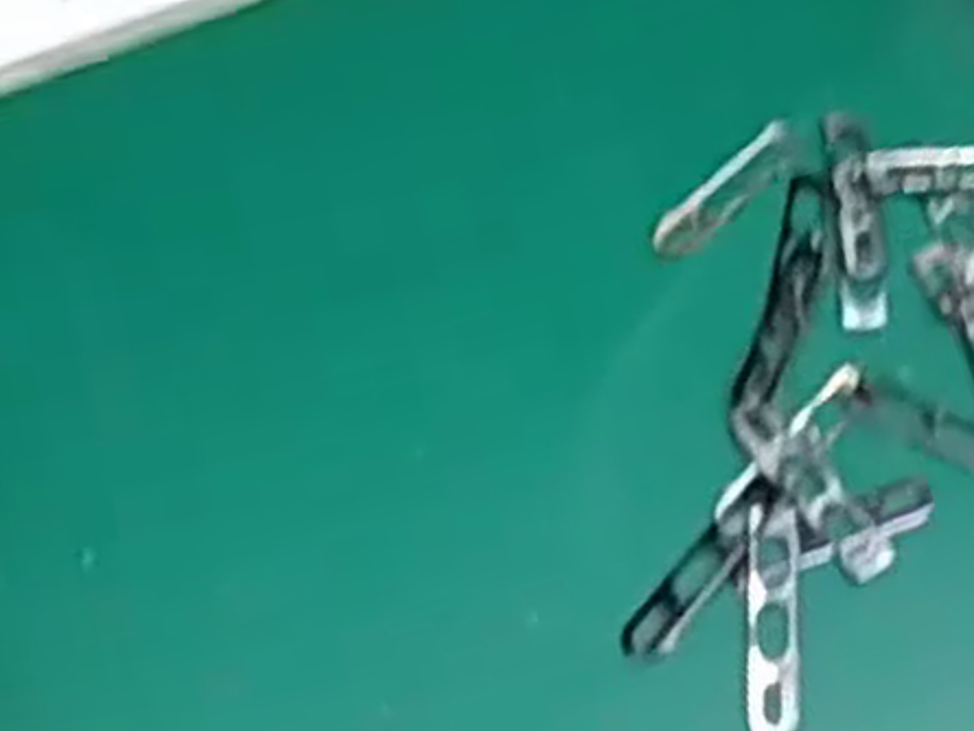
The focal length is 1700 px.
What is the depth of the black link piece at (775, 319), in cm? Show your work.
Edge pixels: (816, 184), (745, 456)
Physical size ≈ 6.0 cm
Apparent size = sqrt((816 - 745)^2 + (456 - 184)^2) = 281 px
Distance from the camera = focal length * physical size / apparent size = 1700 * 6.0 / 281 = 36.3 cm
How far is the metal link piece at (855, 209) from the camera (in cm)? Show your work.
Edge pixels: (846, 114), (868, 332)
Physical size ≈ 4.9 cm
Apparent size = sqrt((868 - 846)^2 + (332 - 114)^2) = 219 px
Distance from the camera = focal length * physical size / apparent size = 1700 * 4.9 / 219 = 38.0 cm
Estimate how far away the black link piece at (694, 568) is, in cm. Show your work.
Edge pixels: (772, 485), (639, 659)
Physical size ≈ 4.2 cm
Apparent size = sqrt((772 - 639)^2 + (659 - 485)^2) = 219 px
Distance from the camera = focal length * physical size / apparent size = 1700 * 4.2 / 219 = 32.6 cm
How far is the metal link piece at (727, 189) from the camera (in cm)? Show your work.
Edge pixels: (652, 247), (800, 136)
Physical size ≈ 4.2 cm
Apparent size = sqrt((800 - 652)^2 + (247 - 136)^2) = 185 px
Distance from the camera = focal length * physical size / apparent size = 1700 * 4.2 / 185 = 38.6 cm
